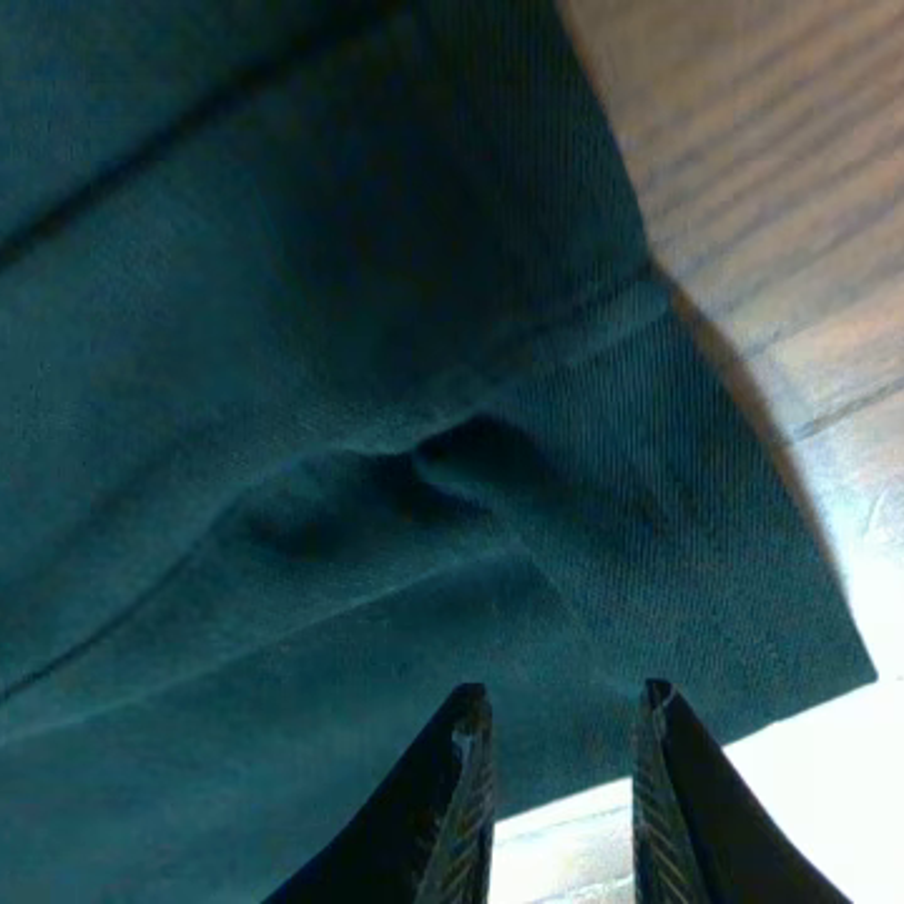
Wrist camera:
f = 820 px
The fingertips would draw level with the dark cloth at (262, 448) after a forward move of 5.2 cm.
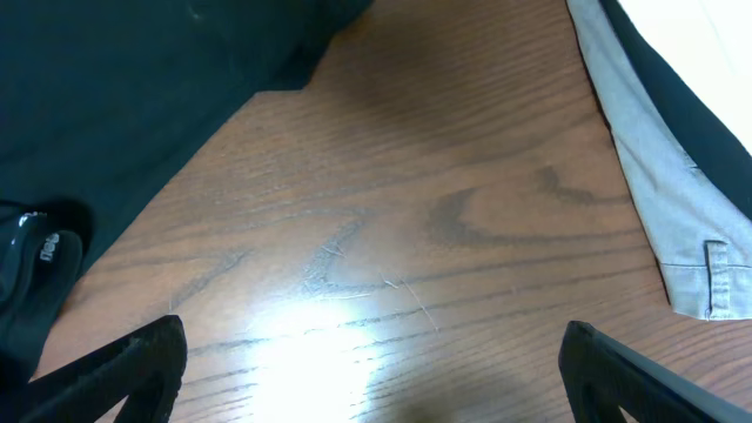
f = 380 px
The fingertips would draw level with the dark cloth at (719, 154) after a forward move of 14.8 cm.
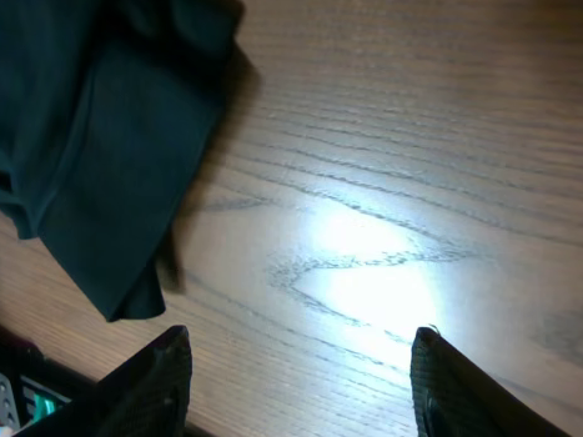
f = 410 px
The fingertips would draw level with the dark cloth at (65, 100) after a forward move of 13.1 cm.
